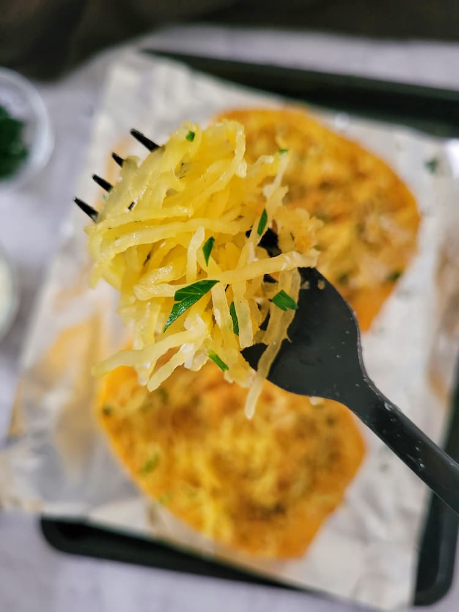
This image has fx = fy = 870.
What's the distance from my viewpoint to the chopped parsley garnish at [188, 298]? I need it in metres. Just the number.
0.189
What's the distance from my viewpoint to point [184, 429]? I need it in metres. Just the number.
0.282
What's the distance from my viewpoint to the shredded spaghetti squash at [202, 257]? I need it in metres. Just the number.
0.189
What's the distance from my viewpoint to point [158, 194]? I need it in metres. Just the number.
0.190
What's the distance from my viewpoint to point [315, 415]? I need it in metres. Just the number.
0.283
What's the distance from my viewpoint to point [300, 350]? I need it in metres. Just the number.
0.204
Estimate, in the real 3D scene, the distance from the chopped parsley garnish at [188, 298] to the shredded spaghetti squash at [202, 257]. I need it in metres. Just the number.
0.010
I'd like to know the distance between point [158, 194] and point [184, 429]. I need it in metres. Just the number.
0.113
